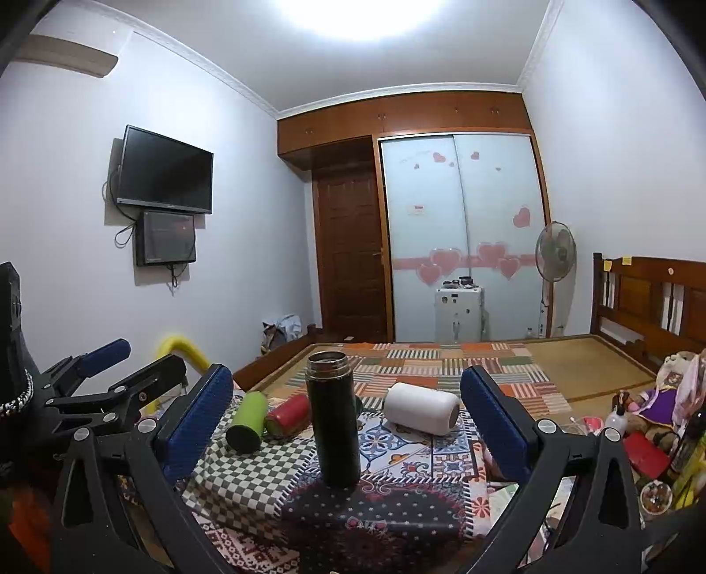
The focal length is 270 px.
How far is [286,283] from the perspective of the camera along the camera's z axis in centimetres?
276.1

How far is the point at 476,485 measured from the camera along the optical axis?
292 mm

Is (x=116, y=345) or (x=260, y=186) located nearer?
(x=116, y=345)

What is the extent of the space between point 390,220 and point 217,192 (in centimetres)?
148.8

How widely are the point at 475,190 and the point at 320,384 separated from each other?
2.35 meters

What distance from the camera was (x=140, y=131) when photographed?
94.0 centimetres

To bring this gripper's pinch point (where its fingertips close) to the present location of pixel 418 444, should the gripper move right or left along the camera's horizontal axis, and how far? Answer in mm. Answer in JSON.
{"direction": "right", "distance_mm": 132}

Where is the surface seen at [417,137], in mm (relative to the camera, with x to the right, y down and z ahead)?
(665, -1448, 2178)

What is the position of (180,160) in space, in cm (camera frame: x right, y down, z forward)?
(-98.8, -79.5, 127.0)

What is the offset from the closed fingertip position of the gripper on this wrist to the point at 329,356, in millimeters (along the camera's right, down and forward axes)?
(-22, 46, 220)

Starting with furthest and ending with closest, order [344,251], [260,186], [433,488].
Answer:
[344,251], [260,186], [433,488]

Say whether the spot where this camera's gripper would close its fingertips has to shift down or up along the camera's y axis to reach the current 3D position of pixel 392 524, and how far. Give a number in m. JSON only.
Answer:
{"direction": "down", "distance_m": 0.258}

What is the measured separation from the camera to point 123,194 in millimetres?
929

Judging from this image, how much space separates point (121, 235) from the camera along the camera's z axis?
101.5 centimetres

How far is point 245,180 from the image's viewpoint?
6.814 ft

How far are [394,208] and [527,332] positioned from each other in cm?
168.1

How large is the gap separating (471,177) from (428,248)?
0.78 m

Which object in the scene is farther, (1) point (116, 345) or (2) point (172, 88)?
(2) point (172, 88)

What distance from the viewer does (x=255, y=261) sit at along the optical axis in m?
2.24

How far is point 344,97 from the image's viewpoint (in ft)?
7.31

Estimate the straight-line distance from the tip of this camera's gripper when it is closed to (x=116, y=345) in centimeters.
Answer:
20.8

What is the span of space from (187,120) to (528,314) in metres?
3.12

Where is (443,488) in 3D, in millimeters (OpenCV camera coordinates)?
(144, 286, 306)

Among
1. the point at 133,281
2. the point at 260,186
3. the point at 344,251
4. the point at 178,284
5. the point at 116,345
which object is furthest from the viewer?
the point at 344,251

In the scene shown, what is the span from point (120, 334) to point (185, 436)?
1434 mm

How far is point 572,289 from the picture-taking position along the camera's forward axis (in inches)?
62.51
